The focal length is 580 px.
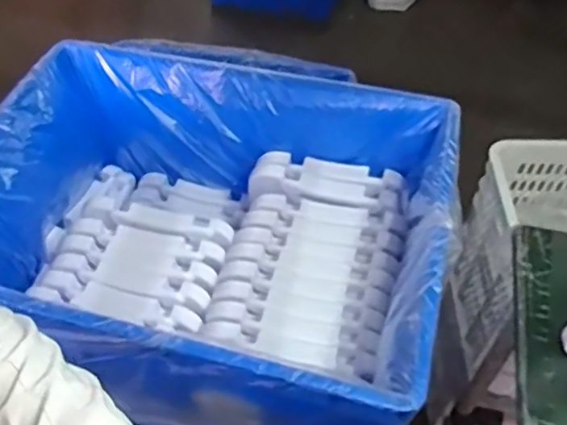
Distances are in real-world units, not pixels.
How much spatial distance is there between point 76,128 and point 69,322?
591 mm

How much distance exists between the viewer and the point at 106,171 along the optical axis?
1217 millimetres

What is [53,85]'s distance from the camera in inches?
42.20

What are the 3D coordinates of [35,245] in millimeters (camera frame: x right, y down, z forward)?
(-456, 60, 1018)

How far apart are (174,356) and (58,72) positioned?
2.185ft

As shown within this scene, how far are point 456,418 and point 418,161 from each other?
0.47 meters

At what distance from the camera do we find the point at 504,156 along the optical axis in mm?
1158

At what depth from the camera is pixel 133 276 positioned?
904mm

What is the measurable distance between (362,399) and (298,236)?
0.40 meters

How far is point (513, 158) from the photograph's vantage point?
1171 mm

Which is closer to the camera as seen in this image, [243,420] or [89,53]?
[243,420]

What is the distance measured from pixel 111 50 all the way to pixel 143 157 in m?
0.24

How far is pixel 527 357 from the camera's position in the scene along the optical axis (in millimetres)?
659

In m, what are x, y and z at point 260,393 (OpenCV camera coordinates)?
(-0.030, 0.220, 0.695)

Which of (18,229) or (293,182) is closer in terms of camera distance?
(18,229)

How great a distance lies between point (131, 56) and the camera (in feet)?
3.51

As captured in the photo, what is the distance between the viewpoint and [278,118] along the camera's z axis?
1076mm

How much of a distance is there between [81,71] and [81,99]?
5.6 centimetres

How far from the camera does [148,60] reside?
41.96 inches

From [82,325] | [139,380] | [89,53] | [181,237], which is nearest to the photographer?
[82,325]

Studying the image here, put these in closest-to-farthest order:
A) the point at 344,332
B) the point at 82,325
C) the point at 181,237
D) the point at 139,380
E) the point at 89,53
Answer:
the point at 82,325 < the point at 139,380 < the point at 344,332 < the point at 181,237 < the point at 89,53

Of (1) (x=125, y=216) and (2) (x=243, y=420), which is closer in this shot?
(2) (x=243, y=420)

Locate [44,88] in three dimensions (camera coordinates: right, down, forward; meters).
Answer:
(-0.441, -0.228, 1.041)
